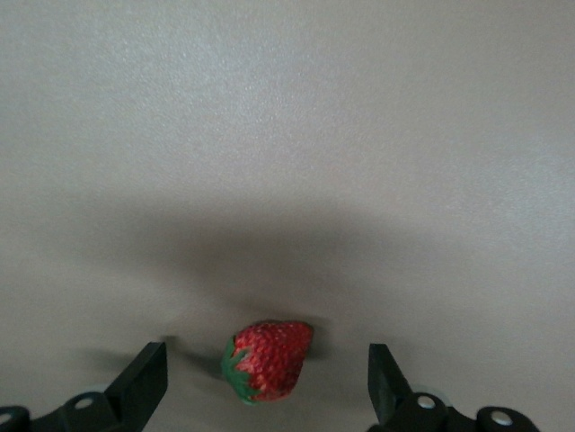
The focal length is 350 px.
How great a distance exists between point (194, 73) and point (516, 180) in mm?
147

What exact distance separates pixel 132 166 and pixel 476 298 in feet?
0.537

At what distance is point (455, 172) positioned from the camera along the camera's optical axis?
0.503 feet

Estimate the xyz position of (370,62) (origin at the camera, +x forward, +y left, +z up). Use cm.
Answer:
(14.2, -3.3, 6.4)

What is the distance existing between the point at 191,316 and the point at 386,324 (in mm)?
88

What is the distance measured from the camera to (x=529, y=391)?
0.577 feet

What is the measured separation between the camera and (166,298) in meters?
0.147

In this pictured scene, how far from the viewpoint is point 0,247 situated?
0.445 ft

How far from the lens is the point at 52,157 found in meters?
0.133

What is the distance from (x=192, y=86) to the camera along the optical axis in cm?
13.5

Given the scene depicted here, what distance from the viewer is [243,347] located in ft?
0.456

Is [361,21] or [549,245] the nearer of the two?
[361,21]

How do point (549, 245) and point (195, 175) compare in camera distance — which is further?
point (549, 245)

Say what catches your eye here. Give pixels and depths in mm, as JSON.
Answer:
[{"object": "berry", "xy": [267, 359], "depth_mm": 137}]

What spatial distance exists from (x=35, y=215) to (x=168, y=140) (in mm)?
60

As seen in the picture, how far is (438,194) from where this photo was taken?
0.154m

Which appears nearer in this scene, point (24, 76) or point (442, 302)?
point (24, 76)

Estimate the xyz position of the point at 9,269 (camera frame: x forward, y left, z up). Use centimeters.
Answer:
(13.7, 11.2, -2.0)
